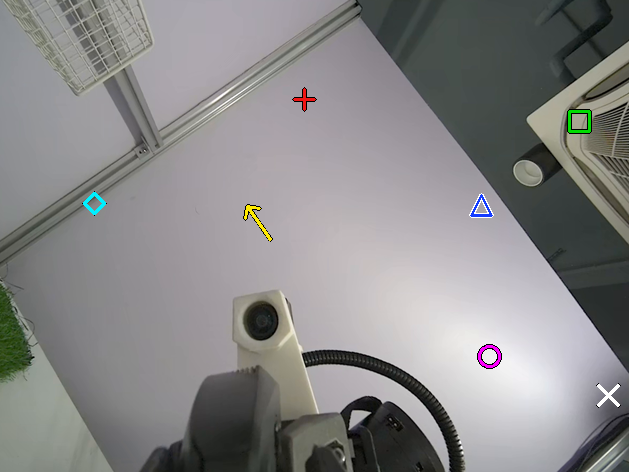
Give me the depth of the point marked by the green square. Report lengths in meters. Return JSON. {"estimate_m": 1.911}
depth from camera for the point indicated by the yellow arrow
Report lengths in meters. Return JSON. {"estimate_m": 0.767}
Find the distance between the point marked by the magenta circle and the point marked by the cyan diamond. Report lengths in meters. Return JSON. {"estimate_m": 0.892}
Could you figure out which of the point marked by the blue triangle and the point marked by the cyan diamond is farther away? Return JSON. {"estimate": "point marked by the blue triangle"}
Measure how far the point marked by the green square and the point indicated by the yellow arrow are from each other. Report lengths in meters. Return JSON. {"estimate_m": 1.793}
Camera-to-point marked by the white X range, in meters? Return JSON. {"estimate_m": 0.854}
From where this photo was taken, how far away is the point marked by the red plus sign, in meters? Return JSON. {"estimate_m": 0.837}
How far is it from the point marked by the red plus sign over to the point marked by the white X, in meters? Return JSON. {"estimate_m": 0.876}
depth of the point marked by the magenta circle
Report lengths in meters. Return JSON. {"estimate_m": 0.819}
